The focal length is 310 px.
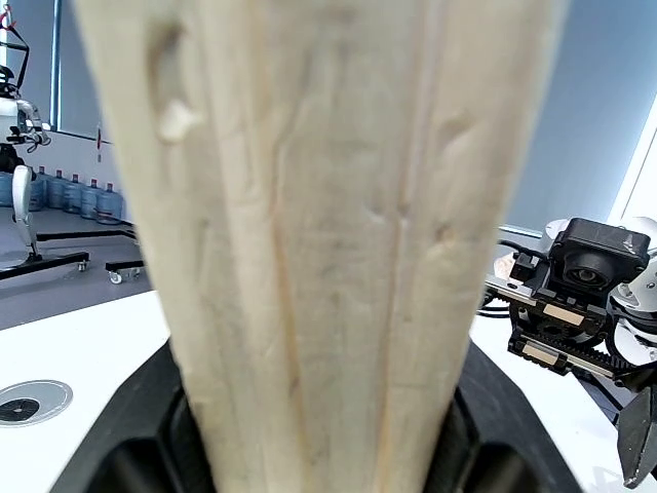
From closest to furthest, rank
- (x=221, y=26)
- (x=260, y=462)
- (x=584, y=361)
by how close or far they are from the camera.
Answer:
(x=221, y=26), (x=260, y=462), (x=584, y=361)

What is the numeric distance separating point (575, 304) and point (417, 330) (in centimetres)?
18.7

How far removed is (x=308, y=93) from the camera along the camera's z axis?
4.1 cm

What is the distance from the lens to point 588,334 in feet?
0.597

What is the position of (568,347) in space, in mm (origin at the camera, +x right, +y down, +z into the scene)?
(148, 48, 193)

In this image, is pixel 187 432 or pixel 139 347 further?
pixel 139 347

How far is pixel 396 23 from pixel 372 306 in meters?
0.038

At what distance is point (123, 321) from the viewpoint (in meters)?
0.400

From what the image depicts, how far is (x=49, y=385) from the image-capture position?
277mm

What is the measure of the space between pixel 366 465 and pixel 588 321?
0.612 feet

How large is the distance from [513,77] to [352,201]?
0.027 metres

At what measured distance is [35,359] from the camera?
0.994ft

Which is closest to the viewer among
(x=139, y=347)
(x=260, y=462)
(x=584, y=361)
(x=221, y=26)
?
(x=221, y=26)

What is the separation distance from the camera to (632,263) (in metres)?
0.163

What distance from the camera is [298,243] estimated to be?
4.7 centimetres

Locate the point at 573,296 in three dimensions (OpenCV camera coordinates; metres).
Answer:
(0.146, 0.016, 0.186)

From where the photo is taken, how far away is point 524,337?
20.5 centimetres

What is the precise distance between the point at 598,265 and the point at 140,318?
0.474m

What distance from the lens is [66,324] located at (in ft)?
1.209

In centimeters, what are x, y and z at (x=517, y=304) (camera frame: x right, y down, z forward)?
(12.4, 2.3, 20.5)

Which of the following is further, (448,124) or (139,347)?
(139,347)

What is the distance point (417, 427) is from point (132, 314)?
0.461 m
